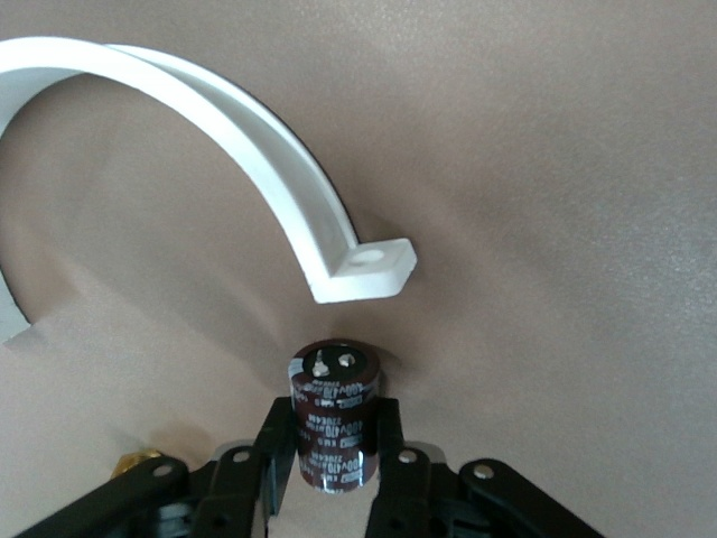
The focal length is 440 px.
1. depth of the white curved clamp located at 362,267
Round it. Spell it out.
five inches
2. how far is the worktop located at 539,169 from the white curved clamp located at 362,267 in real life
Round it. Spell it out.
two inches
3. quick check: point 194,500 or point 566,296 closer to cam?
point 194,500
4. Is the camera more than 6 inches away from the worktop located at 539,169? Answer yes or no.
no
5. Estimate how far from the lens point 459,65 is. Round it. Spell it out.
four inches
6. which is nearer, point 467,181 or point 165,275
point 467,181
